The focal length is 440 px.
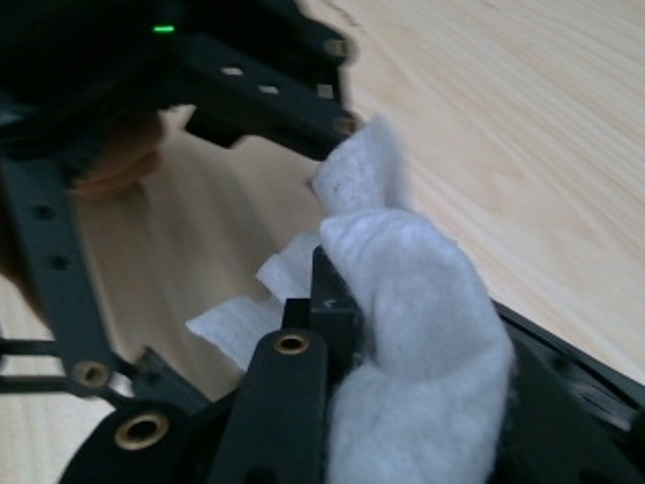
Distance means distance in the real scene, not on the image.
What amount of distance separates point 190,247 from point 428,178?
10.3 centimetres

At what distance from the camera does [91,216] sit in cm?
18.1

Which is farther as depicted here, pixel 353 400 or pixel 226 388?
pixel 226 388

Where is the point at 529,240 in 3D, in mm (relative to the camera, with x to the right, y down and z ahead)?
(80, 0, 169)

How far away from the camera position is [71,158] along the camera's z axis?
9.5cm

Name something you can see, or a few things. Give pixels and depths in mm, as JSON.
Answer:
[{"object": "white wipe", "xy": [410, 333], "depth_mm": 71}]

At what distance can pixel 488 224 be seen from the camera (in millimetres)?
174

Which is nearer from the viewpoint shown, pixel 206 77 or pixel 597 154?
pixel 206 77

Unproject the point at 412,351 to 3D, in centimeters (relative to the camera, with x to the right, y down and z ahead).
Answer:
(1.4, 1.7, 7.0)

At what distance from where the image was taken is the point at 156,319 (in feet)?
0.505

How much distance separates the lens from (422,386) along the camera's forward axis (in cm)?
6.5

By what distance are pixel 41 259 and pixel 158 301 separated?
0.071 meters

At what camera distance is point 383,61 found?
237mm

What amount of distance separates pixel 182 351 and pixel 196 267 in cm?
3.3

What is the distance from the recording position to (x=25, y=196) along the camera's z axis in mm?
88

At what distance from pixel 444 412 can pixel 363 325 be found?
0.87 inches

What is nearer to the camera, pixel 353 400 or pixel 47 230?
pixel 353 400

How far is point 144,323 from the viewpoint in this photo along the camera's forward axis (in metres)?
0.153
